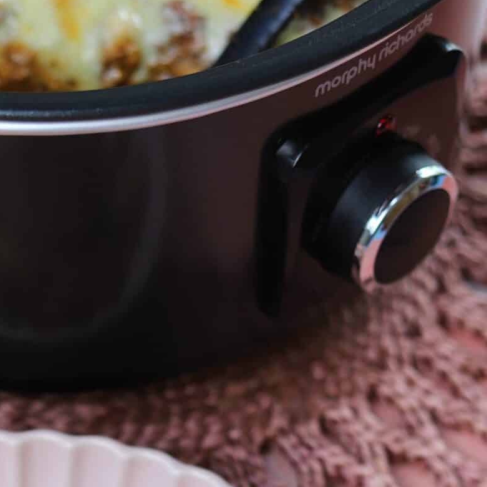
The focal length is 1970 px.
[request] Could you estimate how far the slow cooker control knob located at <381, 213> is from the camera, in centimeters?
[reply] It's about 60.7 centimeters away.
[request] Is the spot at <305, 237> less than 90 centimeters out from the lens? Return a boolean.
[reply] true
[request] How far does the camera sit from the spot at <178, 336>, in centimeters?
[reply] Around 65.8 centimeters.
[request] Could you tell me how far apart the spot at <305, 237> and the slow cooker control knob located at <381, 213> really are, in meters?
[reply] About 0.030 meters.
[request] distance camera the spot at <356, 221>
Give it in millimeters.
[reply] Its depth is about 611 millimeters.
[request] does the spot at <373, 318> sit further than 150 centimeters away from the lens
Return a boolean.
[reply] false
